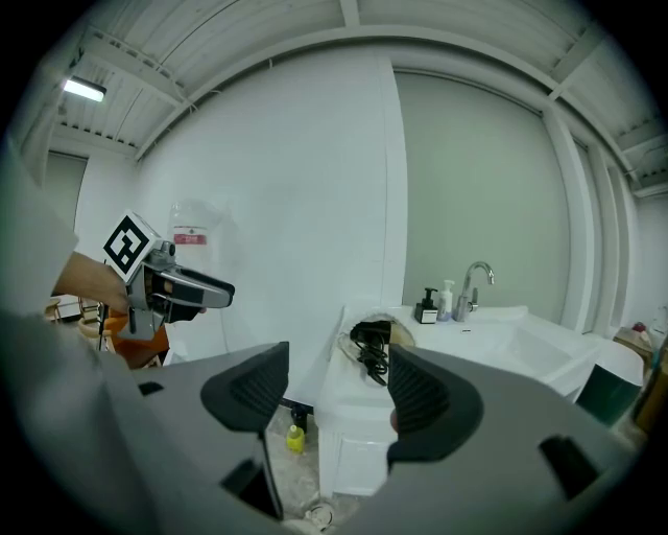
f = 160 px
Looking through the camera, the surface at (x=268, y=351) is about 7.8cm away.
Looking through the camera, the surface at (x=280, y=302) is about 81.1cm away.
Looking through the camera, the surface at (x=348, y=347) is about 38.8cm away.
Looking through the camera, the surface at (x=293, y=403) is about 85.8cm away.
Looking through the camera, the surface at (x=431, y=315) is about 55.4cm away.
